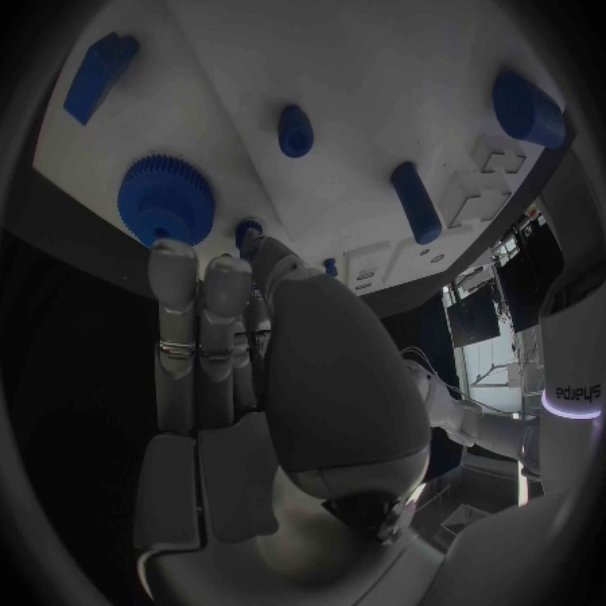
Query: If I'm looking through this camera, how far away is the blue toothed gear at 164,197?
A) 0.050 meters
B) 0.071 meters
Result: B) 0.071 meters
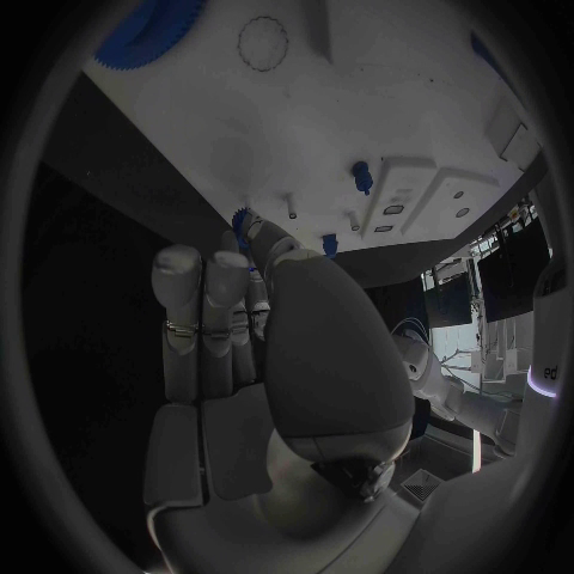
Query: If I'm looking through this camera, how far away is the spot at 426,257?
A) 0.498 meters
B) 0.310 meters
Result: B) 0.310 meters
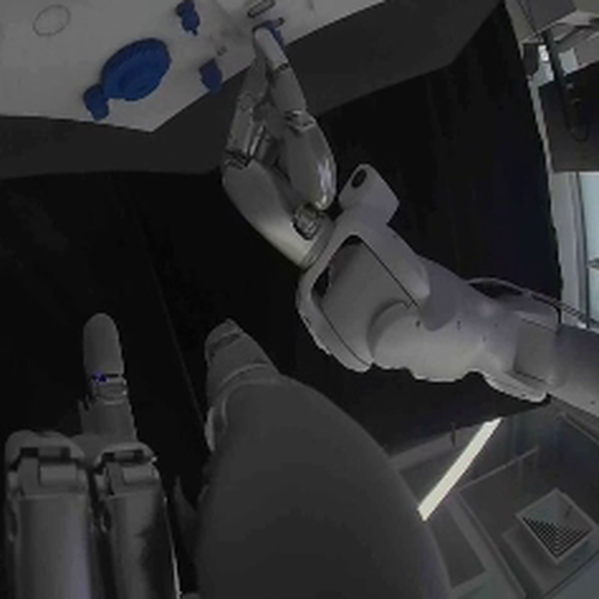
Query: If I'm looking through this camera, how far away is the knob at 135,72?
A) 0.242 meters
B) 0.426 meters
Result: A) 0.242 meters
